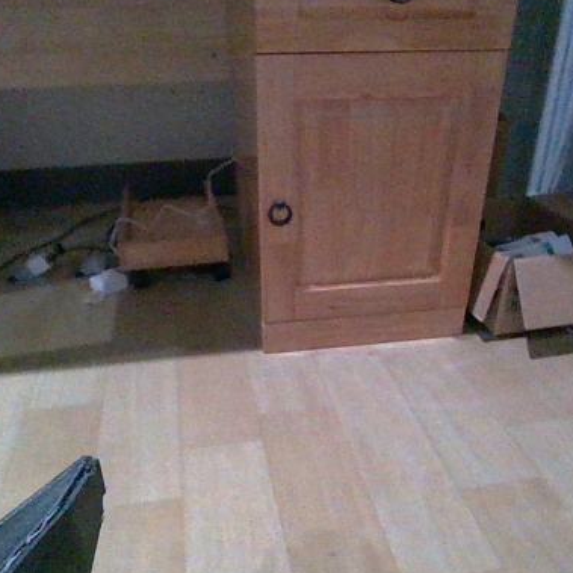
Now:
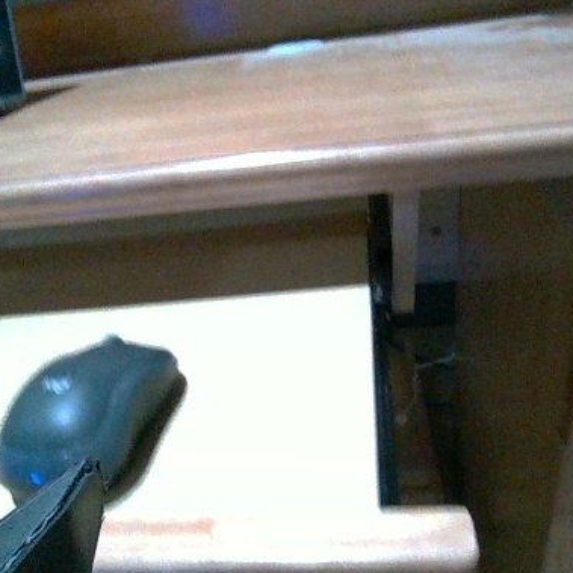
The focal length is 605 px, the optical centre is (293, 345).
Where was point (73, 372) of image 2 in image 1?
out of view
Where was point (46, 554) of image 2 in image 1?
on the gripper
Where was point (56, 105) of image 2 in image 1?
out of view
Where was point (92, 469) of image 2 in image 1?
on the gripper
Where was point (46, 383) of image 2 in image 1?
out of view
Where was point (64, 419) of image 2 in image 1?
out of view
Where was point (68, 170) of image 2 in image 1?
out of view
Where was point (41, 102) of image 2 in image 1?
out of view
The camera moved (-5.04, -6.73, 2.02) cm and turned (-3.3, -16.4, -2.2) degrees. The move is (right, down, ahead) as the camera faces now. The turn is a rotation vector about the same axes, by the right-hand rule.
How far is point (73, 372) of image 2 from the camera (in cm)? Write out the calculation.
In image 1: out of view, so can't triangulate
Depth ≈ 24.7 cm
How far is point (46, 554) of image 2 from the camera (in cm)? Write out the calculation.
In image 1: it moves with the camera, so can't triangulate
Depth ≈ 8.1 cm
